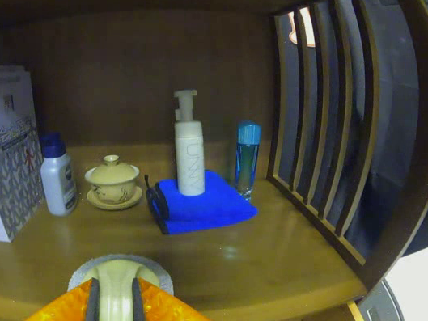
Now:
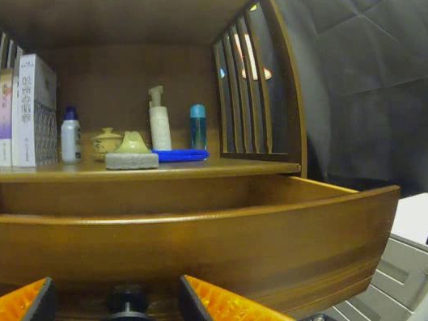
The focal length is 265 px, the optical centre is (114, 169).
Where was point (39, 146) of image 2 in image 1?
[11, 207]
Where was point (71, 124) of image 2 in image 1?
[55, 164]
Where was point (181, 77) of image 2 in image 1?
[226, 63]
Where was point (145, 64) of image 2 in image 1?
[169, 41]
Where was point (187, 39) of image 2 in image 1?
[236, 5]
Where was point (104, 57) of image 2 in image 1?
[104, 31]
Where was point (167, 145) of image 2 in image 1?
[198, 183]
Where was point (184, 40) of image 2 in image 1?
[231, 6]
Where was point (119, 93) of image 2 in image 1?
[130, 89]
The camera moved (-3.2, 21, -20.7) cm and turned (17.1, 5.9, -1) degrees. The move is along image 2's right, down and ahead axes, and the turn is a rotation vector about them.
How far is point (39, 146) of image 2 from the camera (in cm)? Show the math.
Same point in image 1: (11, 207)
Lens distortion: too large to triangulate
Depth ≈ 50.3 cm
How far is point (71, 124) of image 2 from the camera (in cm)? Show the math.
Same point in image 1: (55, 164)
Lens distortion: too large to triangulate
Depth ≈ 54.8 cm
